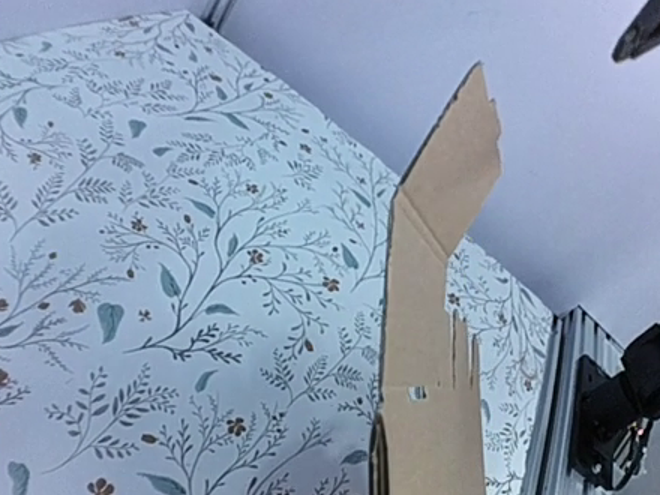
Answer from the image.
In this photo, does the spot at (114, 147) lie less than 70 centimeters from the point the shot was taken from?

yes

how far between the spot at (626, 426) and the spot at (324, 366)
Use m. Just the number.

0.373

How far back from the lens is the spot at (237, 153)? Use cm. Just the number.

53.7

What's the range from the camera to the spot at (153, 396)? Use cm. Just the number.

31.3

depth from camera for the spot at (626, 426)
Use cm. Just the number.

49.5

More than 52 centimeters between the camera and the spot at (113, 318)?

no

